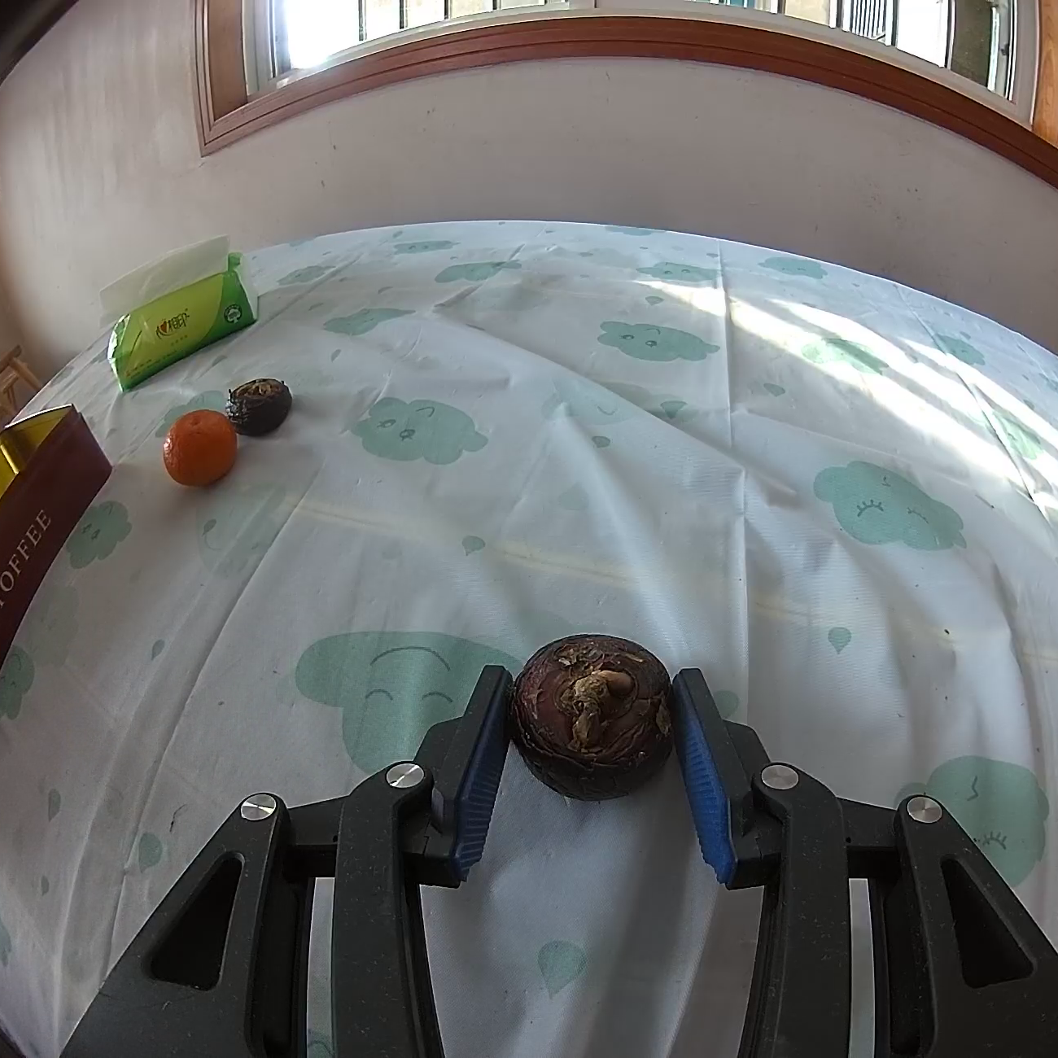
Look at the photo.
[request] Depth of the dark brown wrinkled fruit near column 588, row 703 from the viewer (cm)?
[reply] 10.0 centimeters
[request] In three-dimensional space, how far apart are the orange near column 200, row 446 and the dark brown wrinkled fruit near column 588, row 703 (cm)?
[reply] 19.6 centimeters
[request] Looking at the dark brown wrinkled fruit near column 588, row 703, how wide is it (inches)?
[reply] 1.4 inches
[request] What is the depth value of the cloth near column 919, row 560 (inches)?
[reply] 6.1 inches
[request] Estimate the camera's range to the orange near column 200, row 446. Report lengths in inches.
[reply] 6.5 inches
